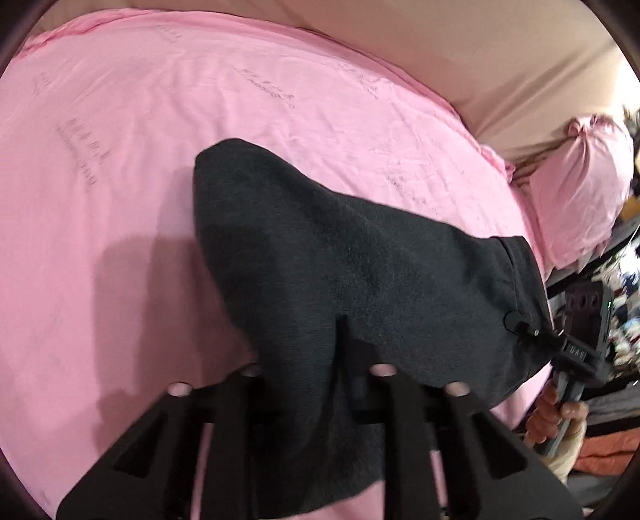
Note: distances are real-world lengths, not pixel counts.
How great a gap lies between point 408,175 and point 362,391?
10.00 inches

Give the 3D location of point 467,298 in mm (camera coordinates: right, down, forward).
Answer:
(133, 33, 190)

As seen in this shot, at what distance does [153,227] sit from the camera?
0.118 metres

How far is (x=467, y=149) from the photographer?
45.7 cm

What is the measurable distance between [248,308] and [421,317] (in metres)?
0.119

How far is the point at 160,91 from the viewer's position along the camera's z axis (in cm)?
15.2

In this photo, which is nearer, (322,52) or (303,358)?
(303,358)

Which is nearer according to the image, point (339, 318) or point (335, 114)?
point (339, 318)

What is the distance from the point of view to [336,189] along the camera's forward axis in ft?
0.639

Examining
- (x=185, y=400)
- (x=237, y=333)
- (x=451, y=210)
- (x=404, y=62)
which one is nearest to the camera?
(x=185, y=400)

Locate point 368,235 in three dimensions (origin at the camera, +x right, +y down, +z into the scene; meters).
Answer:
(0.030, -0.015, 0.144)

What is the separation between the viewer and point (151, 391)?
8.7 cm

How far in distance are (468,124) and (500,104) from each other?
0.123 m

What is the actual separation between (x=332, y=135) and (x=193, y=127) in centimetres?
13.4

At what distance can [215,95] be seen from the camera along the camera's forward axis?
0.178 metres

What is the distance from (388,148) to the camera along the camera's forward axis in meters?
0.269

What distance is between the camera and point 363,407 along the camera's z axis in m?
0.068
